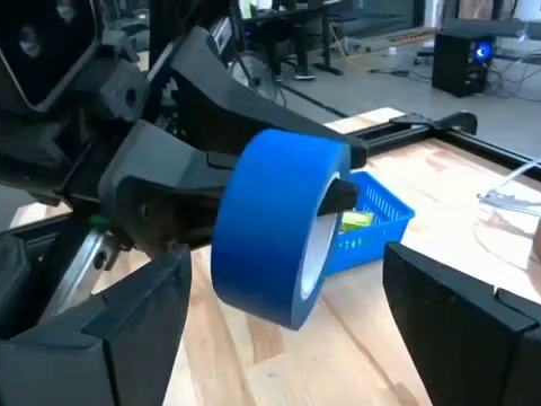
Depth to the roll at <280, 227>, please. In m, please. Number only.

0.094

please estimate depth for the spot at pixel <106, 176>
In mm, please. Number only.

105

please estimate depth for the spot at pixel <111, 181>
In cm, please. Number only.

10.4

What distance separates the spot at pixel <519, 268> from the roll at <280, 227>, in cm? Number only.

36.9

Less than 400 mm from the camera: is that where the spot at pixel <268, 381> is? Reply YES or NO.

YES

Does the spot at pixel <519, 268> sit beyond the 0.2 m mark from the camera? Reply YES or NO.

YES

